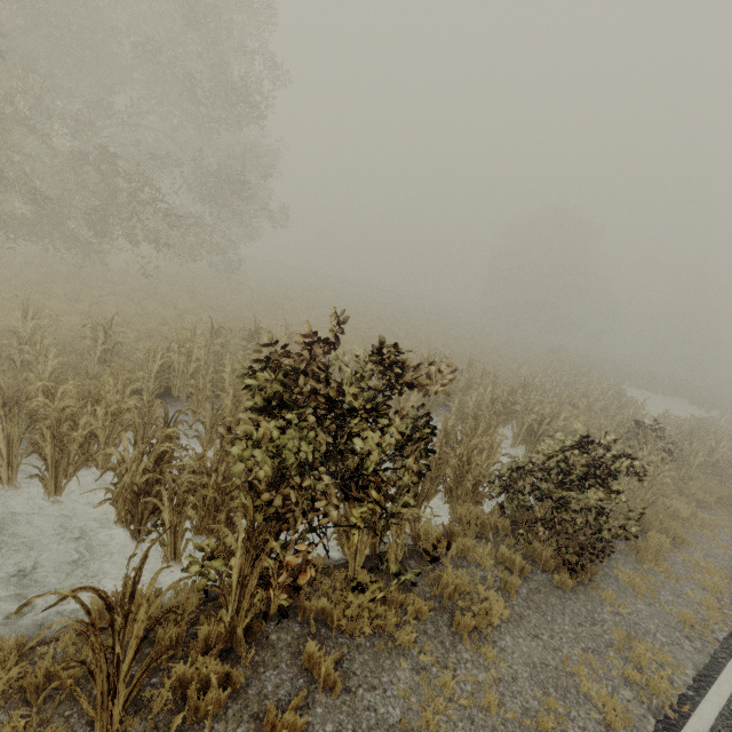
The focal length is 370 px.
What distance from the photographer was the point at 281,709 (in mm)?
3684

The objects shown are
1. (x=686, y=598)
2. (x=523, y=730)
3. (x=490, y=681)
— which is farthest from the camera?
(x=686, y=598)

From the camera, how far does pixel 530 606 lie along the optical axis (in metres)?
5.82

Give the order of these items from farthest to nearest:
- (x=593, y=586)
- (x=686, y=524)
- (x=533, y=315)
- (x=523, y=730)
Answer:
(x=533, y=315)
(x=686, y=524)
(x=593, y=586)
(x=523, y=730)

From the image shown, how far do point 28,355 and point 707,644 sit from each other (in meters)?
13.3

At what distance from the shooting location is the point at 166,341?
1212cm

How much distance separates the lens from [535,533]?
22.5 feet

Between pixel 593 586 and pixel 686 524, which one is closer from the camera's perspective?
pixel 593 586

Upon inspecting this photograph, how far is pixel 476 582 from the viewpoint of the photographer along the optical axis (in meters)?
5.96

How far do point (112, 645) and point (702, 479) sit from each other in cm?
1631

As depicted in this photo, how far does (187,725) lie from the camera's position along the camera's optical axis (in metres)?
3.38

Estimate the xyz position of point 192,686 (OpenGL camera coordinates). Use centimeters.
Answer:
(-165, -305, -348)

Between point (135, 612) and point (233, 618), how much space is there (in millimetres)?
1141

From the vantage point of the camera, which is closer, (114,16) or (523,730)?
(523,730)

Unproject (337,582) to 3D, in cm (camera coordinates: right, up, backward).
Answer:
(-40, -313, -528)

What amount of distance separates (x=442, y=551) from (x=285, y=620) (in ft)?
10.1

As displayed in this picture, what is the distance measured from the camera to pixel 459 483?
7.77 metres

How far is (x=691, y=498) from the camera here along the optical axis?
1142cm

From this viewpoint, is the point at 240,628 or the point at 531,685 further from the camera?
the point at 531,685

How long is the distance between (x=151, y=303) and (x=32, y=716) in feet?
49.0

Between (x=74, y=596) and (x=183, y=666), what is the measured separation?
5.42ft
